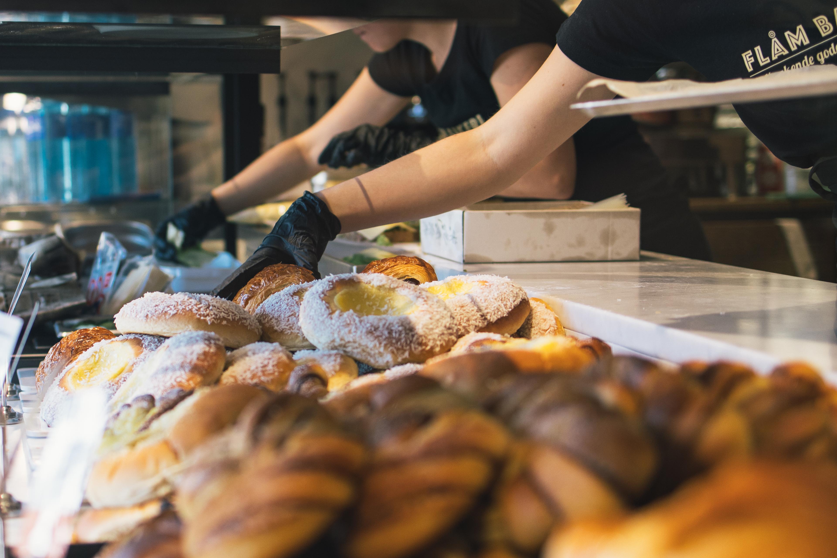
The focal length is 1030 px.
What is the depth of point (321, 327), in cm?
87.5
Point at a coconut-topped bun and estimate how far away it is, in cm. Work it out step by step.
Position in the image: (376, 319)
Endpoints: (301, 307), (455, 332)
Size in pixels = sqrt((455 - 301)**2 + (332 - 307)**2) = 156 px
Real size ~ 13.4 cm
Depth = focal length * real size / size in pixels = 1030 * 13.4 / 156 = 88.5 cm
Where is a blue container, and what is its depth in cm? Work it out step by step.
Position in the image: (57, 152)
Endpoints: (53, 101), (59, 201)
Size in pixels = sqrt((59 - 53)**2 + (201 - 101)**2) = 100 px
Real size ~ 20.7 cm
Depth = focal length * real size / size in pixels = 1030 * 20.7 / 100 = 213.2 cm
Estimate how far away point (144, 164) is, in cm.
219.8
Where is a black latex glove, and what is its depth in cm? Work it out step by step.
Position in the image: (288, 243)
Endpoints: (216, 295), (330, 212)
Size in pixels = sqrt((330 - 216)**2 + (295 - 212)**2) = 141 px
Real size ~ 16.0 cm
Depth = focal length * real size / size in pixels = 1030 * 16.0 / 141 = 116.9 cm
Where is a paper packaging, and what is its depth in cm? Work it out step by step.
Position in the image: (533, 233)
Endpoints: (421, 233), (638, 232)
Size in pixels = sqrt((638 - 421)**2 + (233 - 232)**2) = 217 px
Real size ~ 27.2 cm
Depth = focal length * real size / size in pixels = 1030 * 27.2 / 217 = 129.1 cm
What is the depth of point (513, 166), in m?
1.21
